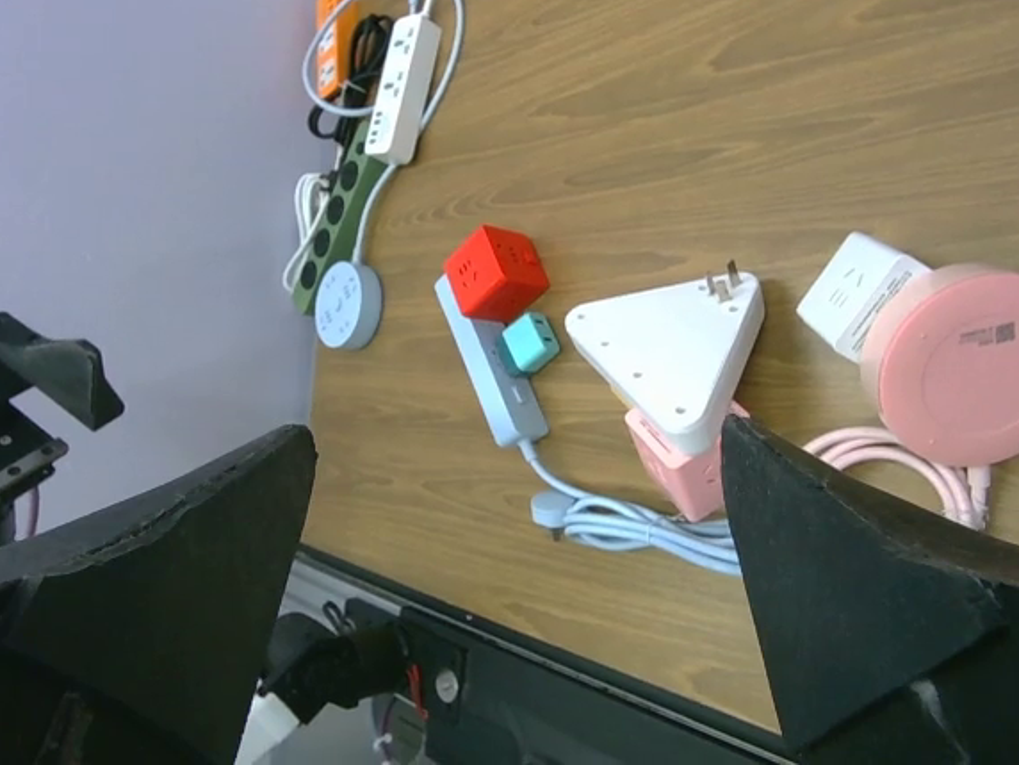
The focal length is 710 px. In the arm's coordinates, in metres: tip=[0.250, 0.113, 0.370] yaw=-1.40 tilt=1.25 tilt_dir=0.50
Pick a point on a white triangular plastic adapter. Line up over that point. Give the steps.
White triangular plastic adapter: pixel (668, 346)
Where the gripper would land: (951, 476)
Gap right in the picture ≈ -0.133 m
Gap up in the picture ≈ 0.084 m
Picture right, in the arm's axes = (cos(yaw), sin(yaw)) = (cos(-1.40), sin(-1.40)) = (0.170, -0.985)
Picture up, in the arm's axes = (-sin(yaw), cos(yaw)) = (0.985, 0.170)
Move = gap right · picture right + gap up · picture up = -0.133 · (0.170, -0.985) + 0.084 · (0.985, 0.170) = (0.060, 0.145) m
Goal = tip + move = (0.250, 0.113) + (0.060, 0.145) = (0.310, 0.258) m
Distance to move = √(0.060² + 0.145²) = 0.157 m
Lined up already (within 0.02 m)? 0.157 ≥ 0.02, so no
